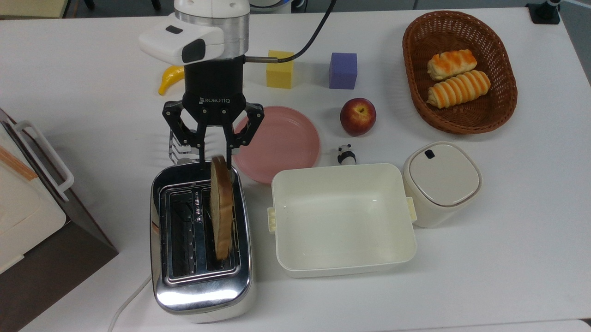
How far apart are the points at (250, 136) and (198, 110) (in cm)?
8.0
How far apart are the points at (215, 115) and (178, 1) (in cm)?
15.2
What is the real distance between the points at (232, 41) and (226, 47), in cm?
0.9
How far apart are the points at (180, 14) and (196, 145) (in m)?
0.183
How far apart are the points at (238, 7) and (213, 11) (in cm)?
3.0
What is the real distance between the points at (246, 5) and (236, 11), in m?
0.020
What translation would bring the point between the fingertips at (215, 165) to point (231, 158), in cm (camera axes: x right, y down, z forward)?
2.5, -1.0, -1.1
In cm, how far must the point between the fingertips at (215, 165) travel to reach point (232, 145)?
5.1
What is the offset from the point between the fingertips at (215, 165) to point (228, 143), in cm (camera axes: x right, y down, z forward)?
2.4, -3.1, -3.4
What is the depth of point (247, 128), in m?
0.573
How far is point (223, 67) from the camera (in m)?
0.493
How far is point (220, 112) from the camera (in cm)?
54.4
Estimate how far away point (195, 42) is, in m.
0.443
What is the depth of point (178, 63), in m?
0.439
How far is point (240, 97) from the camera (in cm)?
54.7
